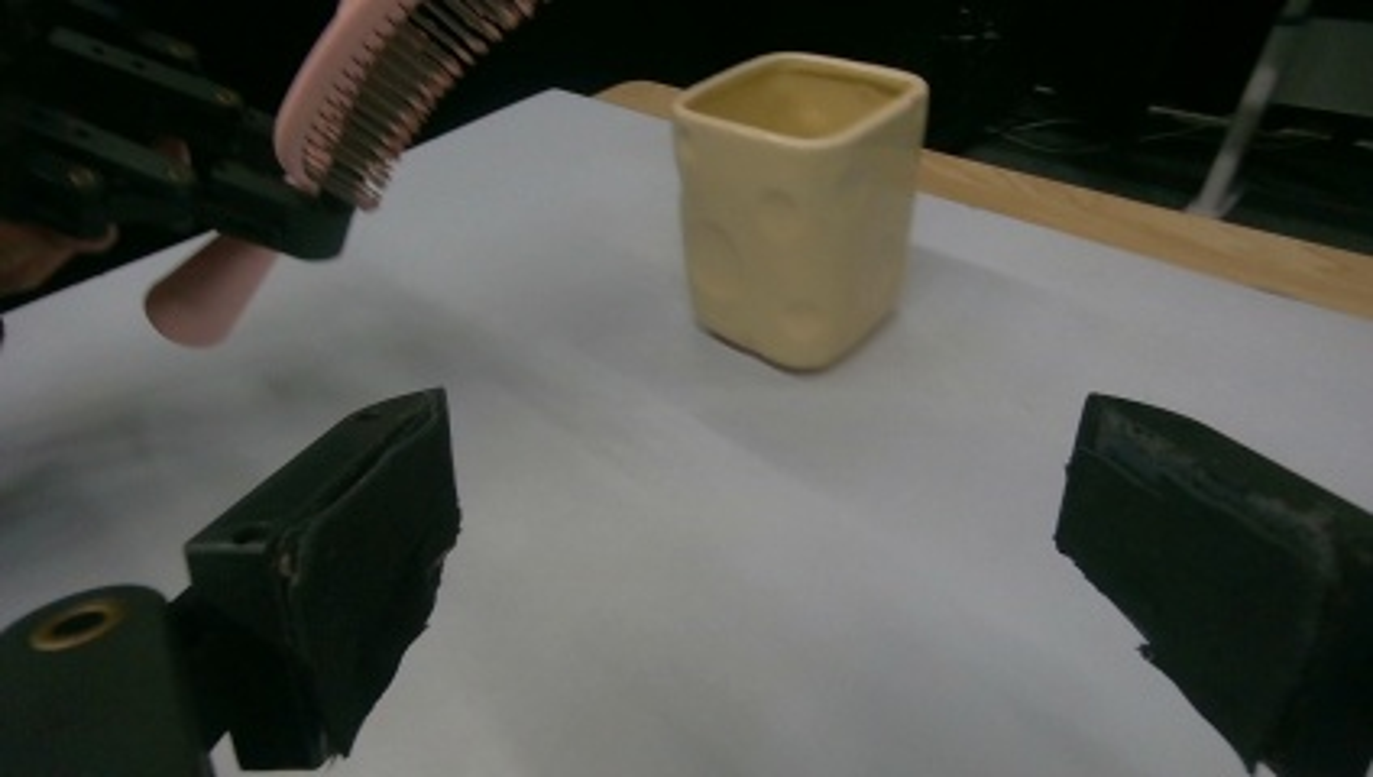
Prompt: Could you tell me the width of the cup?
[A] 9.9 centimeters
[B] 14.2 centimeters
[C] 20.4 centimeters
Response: A

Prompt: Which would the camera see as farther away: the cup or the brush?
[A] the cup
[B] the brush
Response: A

